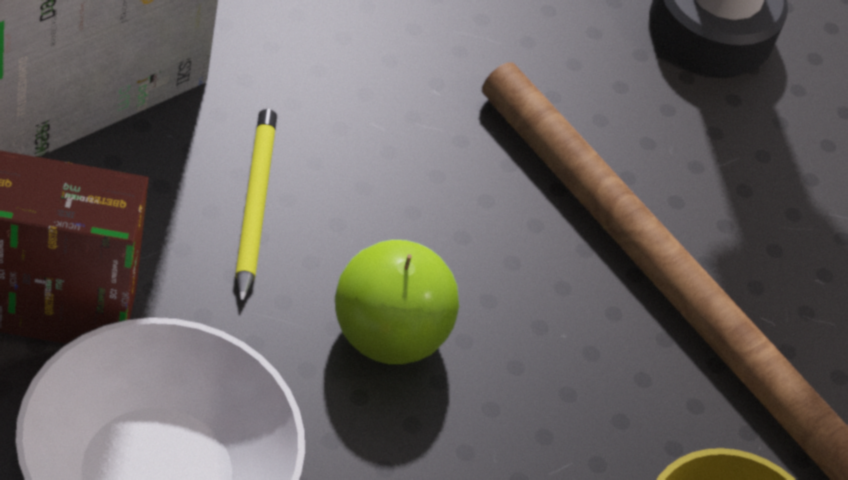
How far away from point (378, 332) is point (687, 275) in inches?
7.08

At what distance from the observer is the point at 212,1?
1129mm

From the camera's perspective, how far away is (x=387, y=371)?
1088 millimetres

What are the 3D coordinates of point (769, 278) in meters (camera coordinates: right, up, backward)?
(0.189, -0.021, -1.168)

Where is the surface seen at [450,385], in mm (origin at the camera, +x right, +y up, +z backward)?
(14, -74, -1089)

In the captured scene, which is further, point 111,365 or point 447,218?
point 447,218

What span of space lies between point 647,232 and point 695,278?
0.037m

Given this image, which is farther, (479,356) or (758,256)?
(758,256)

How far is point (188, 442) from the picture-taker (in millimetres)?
1038

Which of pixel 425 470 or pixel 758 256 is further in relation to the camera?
pixel 758 256

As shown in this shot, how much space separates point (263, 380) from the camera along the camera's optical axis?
1.035 m

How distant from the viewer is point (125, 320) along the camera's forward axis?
1.044 m

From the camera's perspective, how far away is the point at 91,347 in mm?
1028

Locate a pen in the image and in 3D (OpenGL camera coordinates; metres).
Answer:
(255, 200), at (-0.089, 0.021, -1.126)

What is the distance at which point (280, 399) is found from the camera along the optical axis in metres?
1.028

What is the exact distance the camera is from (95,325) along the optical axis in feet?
3.442

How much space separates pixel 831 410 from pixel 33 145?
437mm

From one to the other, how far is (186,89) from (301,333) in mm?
169
